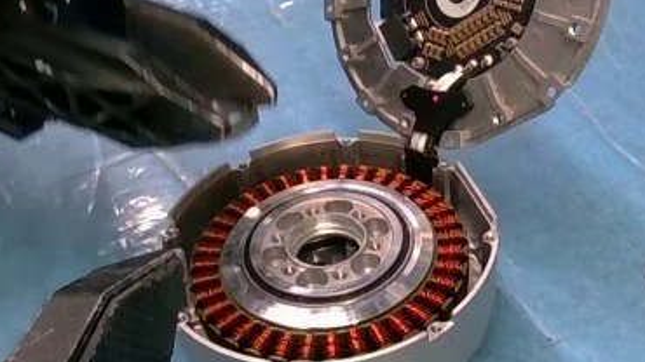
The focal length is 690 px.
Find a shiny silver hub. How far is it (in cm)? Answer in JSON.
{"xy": [332, 253], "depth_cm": 20.0}
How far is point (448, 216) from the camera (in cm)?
19.6
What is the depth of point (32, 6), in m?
0.194
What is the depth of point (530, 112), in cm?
18.8
